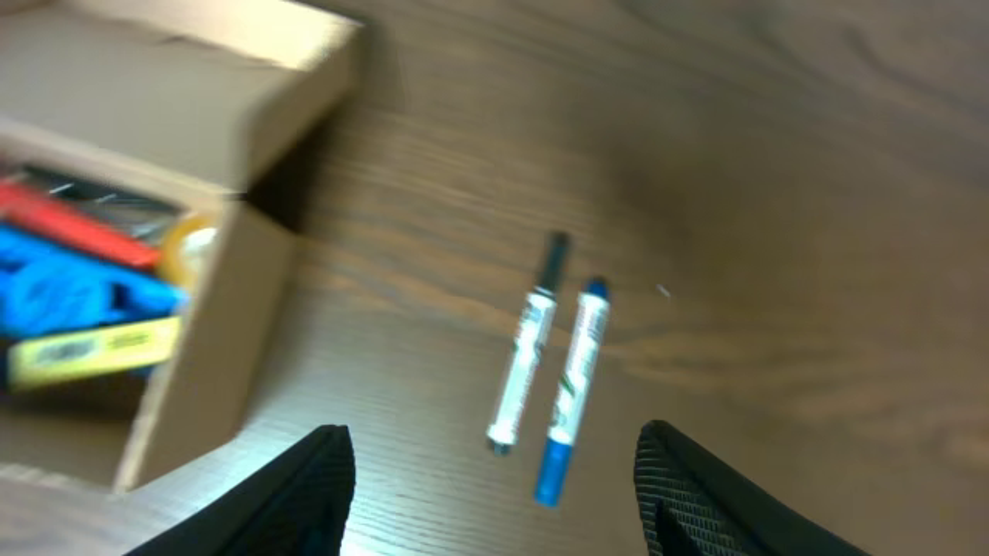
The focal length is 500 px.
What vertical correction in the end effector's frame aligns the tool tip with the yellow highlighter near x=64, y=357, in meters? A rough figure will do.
Down by 0.08 m
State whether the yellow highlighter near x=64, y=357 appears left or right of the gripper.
Left
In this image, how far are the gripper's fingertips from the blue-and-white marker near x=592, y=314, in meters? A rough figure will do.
0.24 m
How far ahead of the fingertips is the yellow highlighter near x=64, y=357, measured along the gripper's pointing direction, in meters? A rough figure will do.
0.15 m
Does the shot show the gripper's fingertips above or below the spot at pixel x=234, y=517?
Above
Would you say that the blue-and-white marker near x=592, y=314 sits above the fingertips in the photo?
Yes
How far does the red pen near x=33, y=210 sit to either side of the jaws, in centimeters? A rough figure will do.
Left by 27 cm
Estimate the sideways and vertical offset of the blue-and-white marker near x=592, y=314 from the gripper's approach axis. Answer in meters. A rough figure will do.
Right by 0.07 m and down by 0.09 m
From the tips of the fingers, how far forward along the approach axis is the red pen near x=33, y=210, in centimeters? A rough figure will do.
21 cm
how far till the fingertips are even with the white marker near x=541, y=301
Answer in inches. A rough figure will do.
8 in
